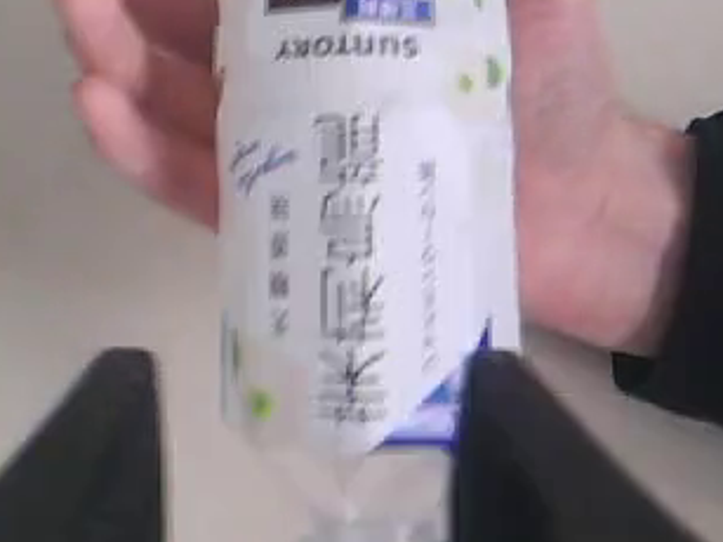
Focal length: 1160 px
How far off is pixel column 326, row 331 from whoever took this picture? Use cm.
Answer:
Approximately 18.8 cm
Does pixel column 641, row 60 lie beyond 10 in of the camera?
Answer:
Yes
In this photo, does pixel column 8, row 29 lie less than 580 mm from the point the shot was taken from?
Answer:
Yes
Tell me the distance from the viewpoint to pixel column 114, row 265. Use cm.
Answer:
Approximately 36.1 cm
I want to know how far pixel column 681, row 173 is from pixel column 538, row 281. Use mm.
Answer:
Approximately 48 mm
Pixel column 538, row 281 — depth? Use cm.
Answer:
Approximately 30.6 cm
